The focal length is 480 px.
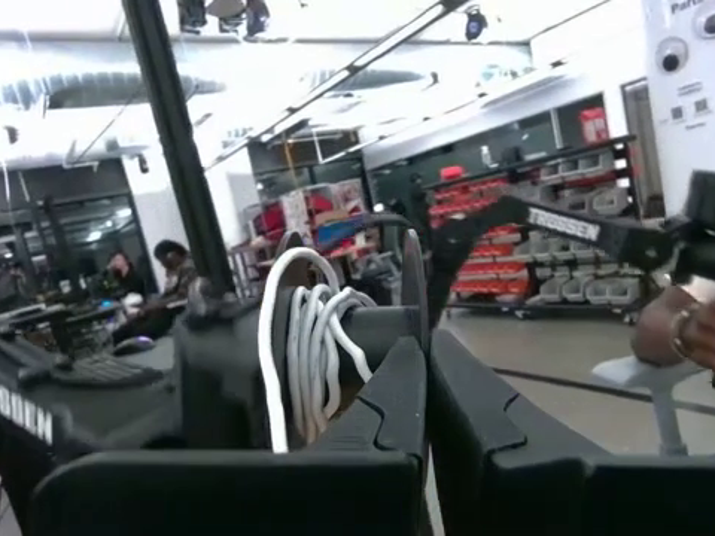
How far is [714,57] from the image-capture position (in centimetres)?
217.5

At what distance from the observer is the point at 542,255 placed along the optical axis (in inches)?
139.08

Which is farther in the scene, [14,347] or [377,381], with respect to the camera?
[14,347]

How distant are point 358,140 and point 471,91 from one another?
1360mm

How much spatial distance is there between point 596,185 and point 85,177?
186.57 inches

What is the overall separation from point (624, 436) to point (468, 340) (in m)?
1.749

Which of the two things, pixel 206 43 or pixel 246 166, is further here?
pixel 246 166

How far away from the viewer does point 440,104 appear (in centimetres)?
534.2

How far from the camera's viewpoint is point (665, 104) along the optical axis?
2.422 meters

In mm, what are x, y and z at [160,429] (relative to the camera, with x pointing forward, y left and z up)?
(269, 108, -89)

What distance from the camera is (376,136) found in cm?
551.0

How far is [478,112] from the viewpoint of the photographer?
5.208m

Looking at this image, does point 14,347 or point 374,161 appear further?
point 374,161

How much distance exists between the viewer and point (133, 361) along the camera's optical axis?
3.957 feet

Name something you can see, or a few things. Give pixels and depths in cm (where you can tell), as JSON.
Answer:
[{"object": "black reel", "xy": [222, 372], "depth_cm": 21.7}, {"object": "white cord", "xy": [307, 343]}]

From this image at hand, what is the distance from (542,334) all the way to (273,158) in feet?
12.022

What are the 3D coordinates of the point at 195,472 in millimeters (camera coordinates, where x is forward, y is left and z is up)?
(35, 11, -15)

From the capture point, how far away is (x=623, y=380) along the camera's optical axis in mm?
924
